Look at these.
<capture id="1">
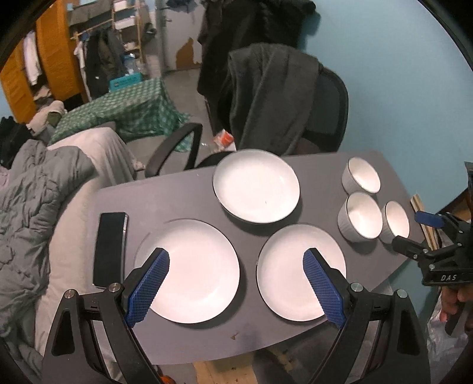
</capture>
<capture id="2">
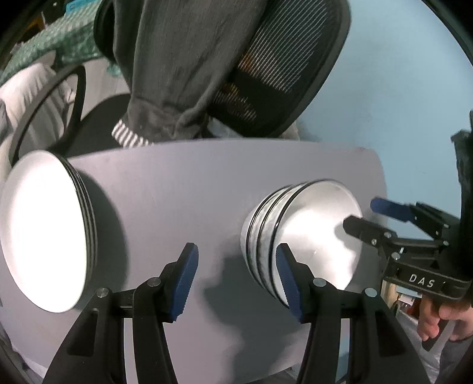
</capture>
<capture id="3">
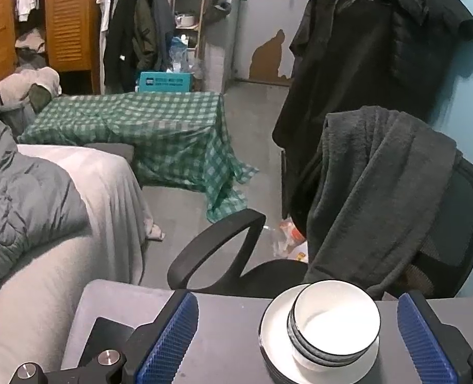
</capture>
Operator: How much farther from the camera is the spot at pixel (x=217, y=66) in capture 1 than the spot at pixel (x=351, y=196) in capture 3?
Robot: 6.6 in
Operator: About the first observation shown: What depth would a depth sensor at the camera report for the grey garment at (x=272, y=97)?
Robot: 16.8 in
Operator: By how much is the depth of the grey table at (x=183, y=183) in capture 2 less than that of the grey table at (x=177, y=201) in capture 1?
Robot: 5.1 in
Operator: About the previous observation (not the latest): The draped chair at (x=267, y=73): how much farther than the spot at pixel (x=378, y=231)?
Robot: 3.6 in
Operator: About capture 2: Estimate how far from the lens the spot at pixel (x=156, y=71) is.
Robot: 10.0 in
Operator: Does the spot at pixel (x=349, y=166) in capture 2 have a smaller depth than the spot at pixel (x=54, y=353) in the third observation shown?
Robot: Yes
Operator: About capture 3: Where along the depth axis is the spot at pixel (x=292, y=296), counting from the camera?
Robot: 16.3 in
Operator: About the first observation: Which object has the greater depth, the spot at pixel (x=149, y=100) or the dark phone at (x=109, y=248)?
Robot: The spot at pixel (x=149, y=100)
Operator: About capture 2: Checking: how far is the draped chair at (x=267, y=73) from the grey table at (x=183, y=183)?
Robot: 7.5 in
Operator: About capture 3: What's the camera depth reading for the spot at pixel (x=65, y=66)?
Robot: 70.1 in
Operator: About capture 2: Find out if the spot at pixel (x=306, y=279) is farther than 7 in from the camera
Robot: No
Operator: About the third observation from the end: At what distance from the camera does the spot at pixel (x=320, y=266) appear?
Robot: 3.2 in
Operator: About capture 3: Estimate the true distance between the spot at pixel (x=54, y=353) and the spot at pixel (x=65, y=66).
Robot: 72.4 in
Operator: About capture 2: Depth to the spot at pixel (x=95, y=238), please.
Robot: 4.9 in
